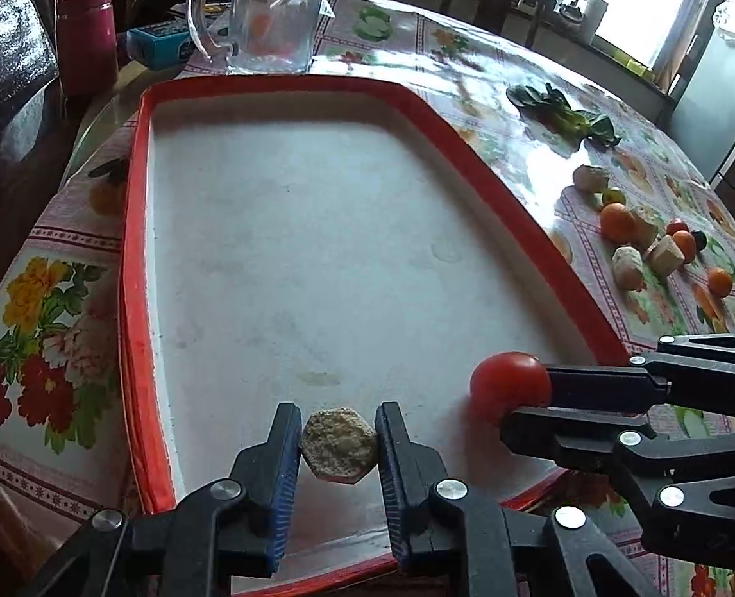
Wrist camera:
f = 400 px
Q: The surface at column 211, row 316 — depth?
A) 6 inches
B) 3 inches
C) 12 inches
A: A)
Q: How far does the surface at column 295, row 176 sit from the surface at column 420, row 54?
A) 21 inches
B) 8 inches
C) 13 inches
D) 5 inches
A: C)
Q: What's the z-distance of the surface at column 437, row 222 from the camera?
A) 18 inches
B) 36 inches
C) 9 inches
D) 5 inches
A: C)
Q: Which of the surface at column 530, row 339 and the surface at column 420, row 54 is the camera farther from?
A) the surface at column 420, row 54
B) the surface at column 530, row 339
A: A)
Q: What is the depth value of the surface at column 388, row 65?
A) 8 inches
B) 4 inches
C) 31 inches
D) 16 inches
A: D)
